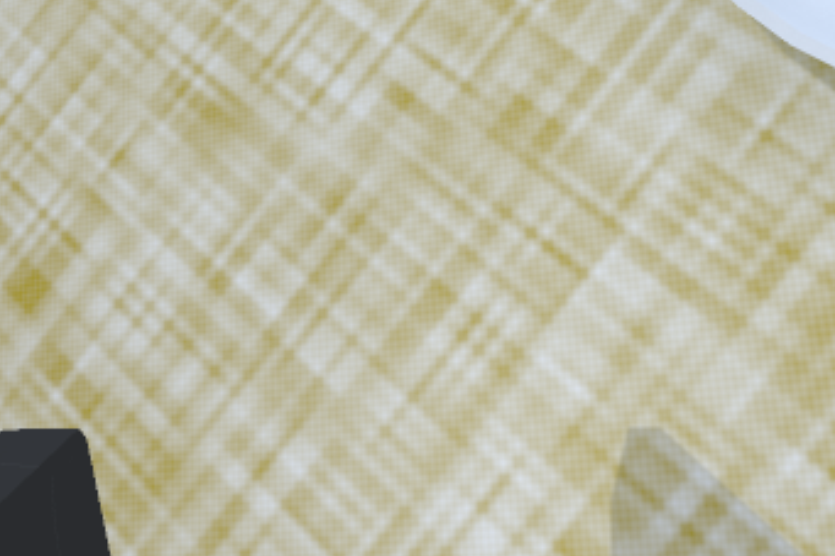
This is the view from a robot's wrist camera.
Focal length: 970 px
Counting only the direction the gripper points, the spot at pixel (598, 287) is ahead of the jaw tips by 13cm.
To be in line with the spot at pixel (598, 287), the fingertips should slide 2cm to the right.
